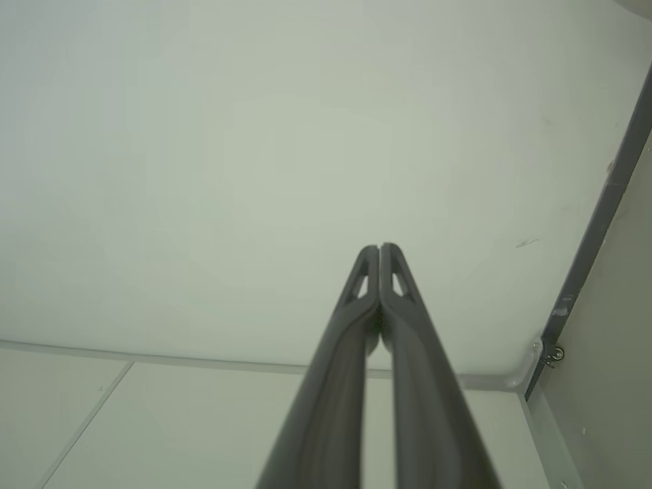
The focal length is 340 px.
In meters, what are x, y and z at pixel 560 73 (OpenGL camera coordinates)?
(0.435, 0.320, -0.588)

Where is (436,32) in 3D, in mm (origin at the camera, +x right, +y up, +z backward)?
(194, 372, -590)

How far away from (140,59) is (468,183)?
692mm

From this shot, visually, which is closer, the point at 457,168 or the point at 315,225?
the point at 457,168

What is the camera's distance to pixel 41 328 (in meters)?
1.133

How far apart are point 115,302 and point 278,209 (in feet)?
1.984

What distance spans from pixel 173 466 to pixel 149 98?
2.727ft

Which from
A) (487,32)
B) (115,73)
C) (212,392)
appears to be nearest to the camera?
(487,32)

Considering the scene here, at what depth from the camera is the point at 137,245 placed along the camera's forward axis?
904 millimetres

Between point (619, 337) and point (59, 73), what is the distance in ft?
4.216

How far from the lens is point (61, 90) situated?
2.379 feet

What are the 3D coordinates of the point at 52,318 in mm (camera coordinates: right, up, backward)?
(-853, -232, -1101)

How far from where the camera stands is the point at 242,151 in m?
0.744

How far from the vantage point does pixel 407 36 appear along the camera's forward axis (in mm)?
600

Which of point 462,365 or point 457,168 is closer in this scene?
point 457,168

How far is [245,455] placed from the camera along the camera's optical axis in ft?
2.715

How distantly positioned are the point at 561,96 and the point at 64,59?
952mm

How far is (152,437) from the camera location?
867 mm

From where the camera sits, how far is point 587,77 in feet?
1.918

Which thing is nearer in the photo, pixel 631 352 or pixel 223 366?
pixel 631 352

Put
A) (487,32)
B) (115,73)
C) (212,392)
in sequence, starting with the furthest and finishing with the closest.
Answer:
1. (212,392)
2. (115,73)
3. (487,32)

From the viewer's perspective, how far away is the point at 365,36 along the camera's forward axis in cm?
60.9

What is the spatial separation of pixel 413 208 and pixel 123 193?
671mm
